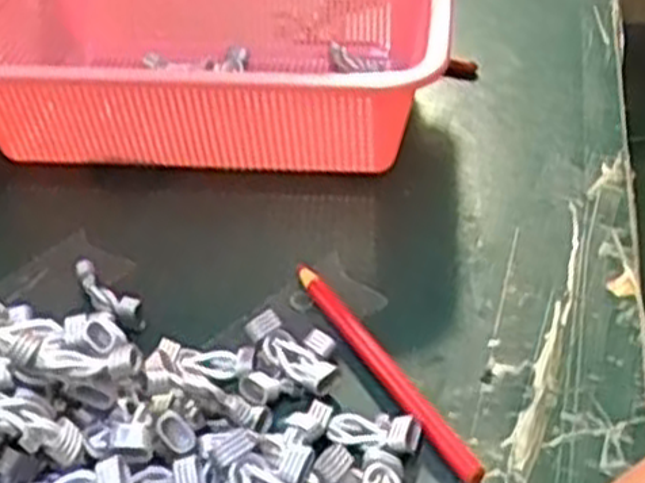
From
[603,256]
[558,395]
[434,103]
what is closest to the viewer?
[558,395]

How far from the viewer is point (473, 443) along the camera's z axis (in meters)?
0.380

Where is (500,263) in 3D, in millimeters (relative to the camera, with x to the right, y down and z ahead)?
(84, 10, 464)

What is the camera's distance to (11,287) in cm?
46.9

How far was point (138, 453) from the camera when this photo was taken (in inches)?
13.66

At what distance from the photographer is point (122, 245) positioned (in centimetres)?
48.8

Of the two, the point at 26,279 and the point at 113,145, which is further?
the point at 113,145

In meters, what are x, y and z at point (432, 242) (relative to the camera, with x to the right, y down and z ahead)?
(0.054, 0.001, 0.483)

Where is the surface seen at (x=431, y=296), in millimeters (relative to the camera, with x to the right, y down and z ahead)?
(49, 25, 449)

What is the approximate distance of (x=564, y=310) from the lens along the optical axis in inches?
17.27

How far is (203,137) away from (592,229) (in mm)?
201

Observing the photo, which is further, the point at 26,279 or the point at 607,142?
the point at 607,142

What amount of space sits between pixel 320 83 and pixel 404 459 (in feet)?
0.614

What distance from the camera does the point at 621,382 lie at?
40.4 cm

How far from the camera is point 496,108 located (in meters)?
0.579

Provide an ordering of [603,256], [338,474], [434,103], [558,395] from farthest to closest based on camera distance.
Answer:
[434,103] → [603,256] → [558,395] → [338,474]

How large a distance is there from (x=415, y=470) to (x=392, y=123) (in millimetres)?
185

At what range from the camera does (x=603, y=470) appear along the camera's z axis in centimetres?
37.1

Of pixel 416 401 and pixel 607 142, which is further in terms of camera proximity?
pixel 607 142

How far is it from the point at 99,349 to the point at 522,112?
1.010 feet

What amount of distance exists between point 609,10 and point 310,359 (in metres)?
0.371

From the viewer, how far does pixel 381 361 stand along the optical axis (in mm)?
408
